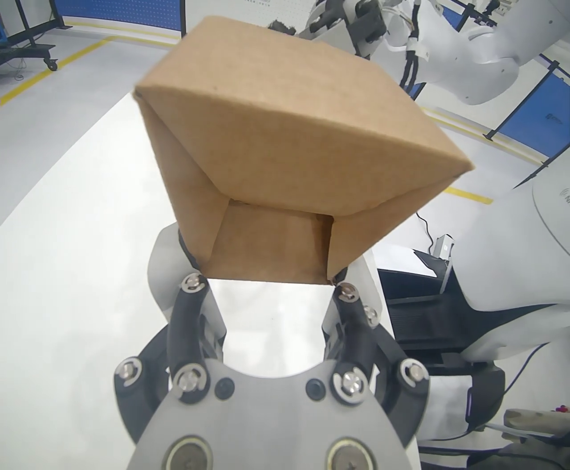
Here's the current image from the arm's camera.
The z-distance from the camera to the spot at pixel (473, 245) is 38.0 centimetres.
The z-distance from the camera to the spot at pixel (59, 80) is 151.5 centimetres.
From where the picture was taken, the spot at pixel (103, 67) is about 174.0 centimetres away.
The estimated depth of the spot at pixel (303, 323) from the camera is 30.2 centimetres.
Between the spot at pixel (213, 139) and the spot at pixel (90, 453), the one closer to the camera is the spot at pixel (213, 139).
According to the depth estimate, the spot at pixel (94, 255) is 28.0 centimetres from the camera.
